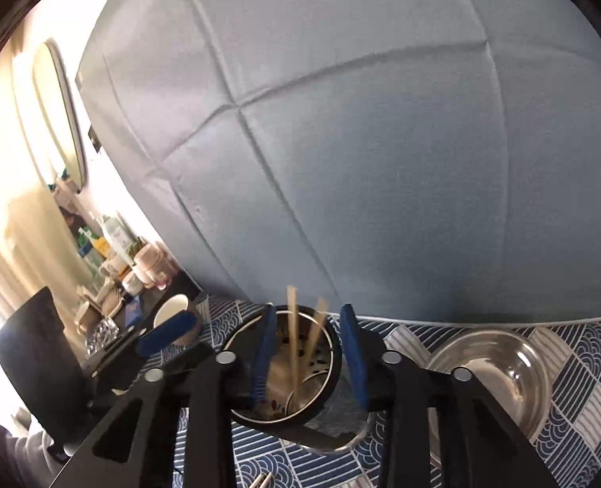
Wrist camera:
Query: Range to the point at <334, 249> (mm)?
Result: 262 millimetres.
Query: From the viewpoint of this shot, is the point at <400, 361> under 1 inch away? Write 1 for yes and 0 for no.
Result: 0
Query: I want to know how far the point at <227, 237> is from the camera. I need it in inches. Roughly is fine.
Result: 13 inches.
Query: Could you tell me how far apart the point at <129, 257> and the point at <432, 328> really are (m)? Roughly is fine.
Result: 0.70 metres.
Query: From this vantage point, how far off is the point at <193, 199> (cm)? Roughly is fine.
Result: 32 centimetres.
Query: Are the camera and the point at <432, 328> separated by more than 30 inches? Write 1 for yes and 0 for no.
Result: 0
